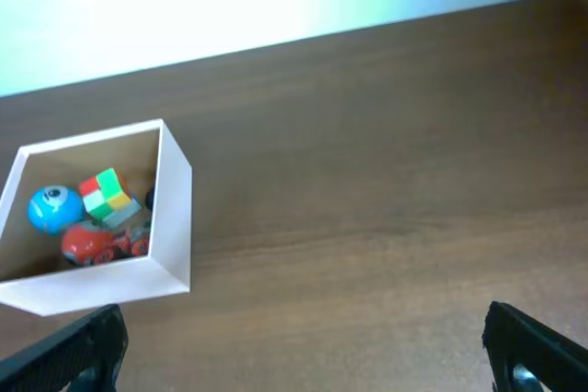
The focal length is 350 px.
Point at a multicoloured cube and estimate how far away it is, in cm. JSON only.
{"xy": [111, 206], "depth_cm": 45.5}
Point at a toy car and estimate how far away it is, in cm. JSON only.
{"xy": [95, 246], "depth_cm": 41.3}
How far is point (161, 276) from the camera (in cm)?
37.0
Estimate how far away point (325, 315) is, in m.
0.385
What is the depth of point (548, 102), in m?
0.503
